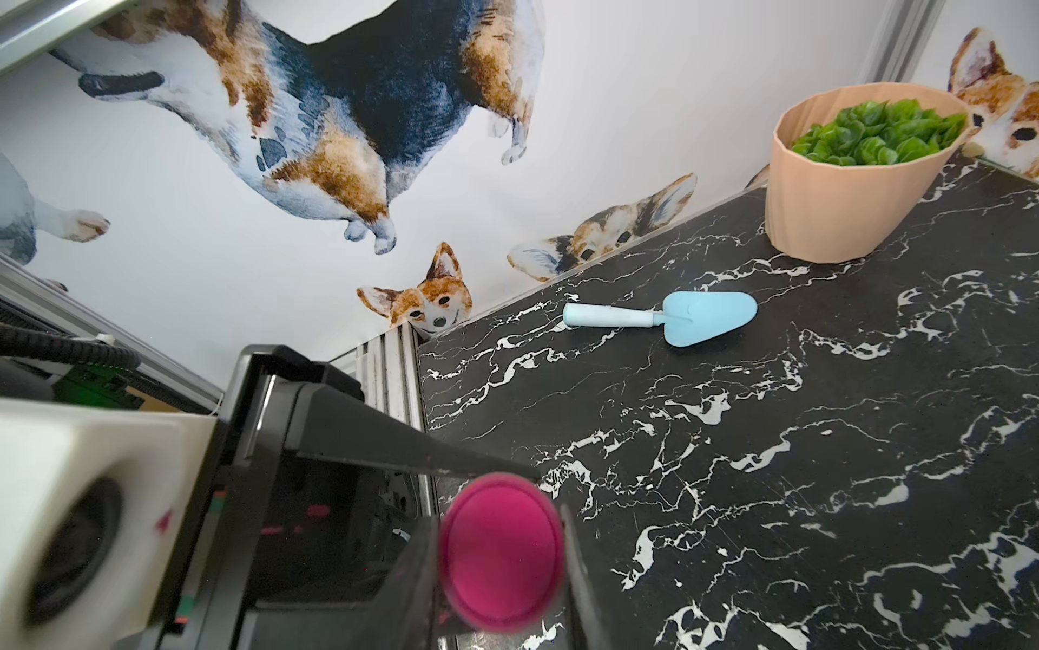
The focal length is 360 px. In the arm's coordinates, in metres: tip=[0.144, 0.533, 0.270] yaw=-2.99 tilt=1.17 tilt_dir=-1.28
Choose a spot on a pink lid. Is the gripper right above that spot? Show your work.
Pink lid: pixel (501, 548)
Spot straight below the gripper: (507, 536)
Gap right in the picture: about 0.000 m
Gap up in the picture: about -0.003 m
Picture right, in the arm's axes = (cos(yaw), sin(yaw)) = (cos(-2.99), sin(-2.99)) = (-0.989, -0.151)
Picture up, in the arm's axes = (-sin(yaw), cos(yaw)) = (0.151, -0.989)
Move = gap right * picture right + gap up * picture up = 0.000 * (-0.989, -0.151) + (-0.003) * (0.151, -0.989) = (0.000, 0.003) m
New position = tip + move = (0.144, 0.533) + (0.000, 0.003) = (0.144, 0.536) m
Distance to move = sqrt(0.000^2 + 0.003^2) = 0.003 m
Lined up (within 0.02 m)? 0.003 < 0.02, so yes
